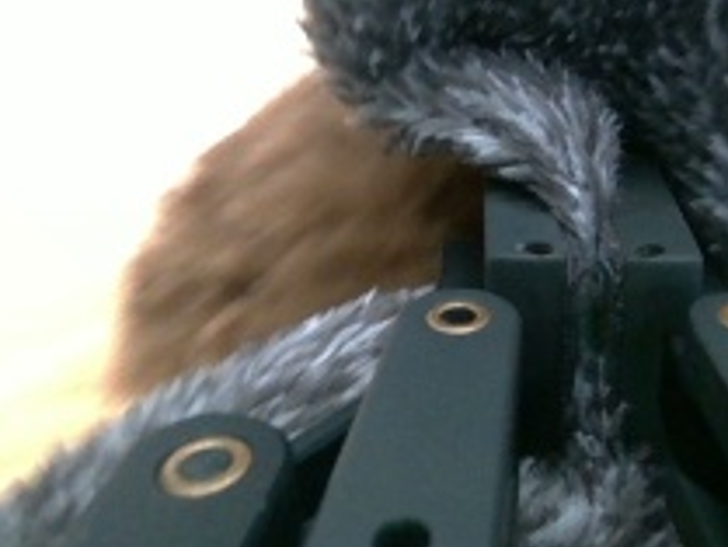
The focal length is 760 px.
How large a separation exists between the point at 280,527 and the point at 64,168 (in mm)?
230

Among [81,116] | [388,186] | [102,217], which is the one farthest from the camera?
[81,116]

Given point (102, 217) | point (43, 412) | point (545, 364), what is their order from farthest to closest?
point (102, 217)
point (43, 412)
point (545, 364)

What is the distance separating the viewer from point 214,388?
0.325 ft

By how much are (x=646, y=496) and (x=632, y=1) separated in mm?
61

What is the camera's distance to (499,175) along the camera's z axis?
98mm

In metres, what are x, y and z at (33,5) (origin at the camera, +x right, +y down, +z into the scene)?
(-0.134, -0.112, 0.336)

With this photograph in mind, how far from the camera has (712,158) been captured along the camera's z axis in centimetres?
9.2

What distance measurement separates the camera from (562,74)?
97 millimetres

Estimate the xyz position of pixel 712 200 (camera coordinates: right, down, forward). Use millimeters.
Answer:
(46, -9, 93)

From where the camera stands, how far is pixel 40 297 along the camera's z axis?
0.235 m

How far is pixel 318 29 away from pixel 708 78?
5.2 centimetres

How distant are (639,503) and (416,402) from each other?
3.6 cm

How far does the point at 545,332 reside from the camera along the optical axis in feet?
0.278

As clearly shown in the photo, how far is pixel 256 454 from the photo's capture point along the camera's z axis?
0.219ft

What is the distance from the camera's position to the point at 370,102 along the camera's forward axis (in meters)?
0.103

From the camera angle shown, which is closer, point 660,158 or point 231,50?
point 660,158

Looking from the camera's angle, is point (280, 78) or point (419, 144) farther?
point (280, 78)

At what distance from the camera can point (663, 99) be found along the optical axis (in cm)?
9.4

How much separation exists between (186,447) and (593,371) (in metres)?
0.045

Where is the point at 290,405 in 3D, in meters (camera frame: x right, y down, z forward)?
(-0.008, 0.016, 0.096)

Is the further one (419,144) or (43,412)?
(43,412)
